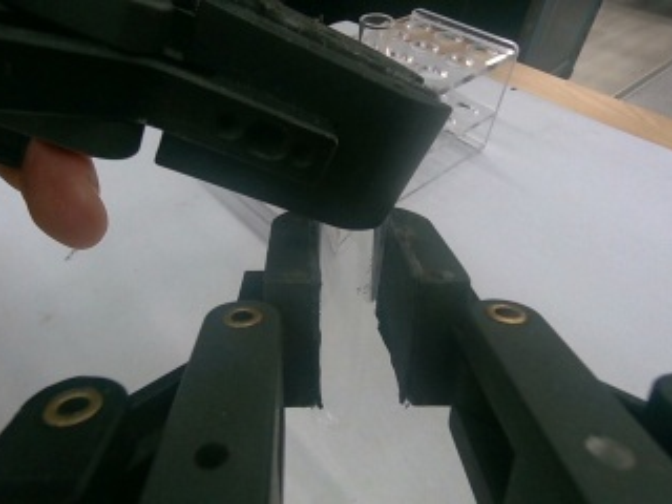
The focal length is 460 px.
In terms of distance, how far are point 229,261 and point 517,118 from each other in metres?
0.256

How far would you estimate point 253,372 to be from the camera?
0.061 metres

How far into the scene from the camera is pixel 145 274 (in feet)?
0.743

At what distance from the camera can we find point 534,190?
11.67 inches

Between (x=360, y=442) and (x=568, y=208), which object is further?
(x=568, y=208)

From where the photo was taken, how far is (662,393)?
0.207 ft

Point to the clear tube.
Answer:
(347, 305)

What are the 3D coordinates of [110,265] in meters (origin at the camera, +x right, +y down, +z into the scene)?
(-0.116, 0.007, 0.228)

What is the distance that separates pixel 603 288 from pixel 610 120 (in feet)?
0.773

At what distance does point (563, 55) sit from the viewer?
1.707 m

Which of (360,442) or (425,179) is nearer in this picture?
(360,442)

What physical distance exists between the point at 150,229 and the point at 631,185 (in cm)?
30.4

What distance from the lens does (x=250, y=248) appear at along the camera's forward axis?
243 millimetres

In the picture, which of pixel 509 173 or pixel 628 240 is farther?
pixel 509 173

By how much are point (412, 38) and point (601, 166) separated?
0.158 meters

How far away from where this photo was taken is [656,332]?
22.4cm

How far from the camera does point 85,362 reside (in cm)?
19.0

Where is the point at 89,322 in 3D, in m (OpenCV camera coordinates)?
(-0.114, 0.032, 0.204)
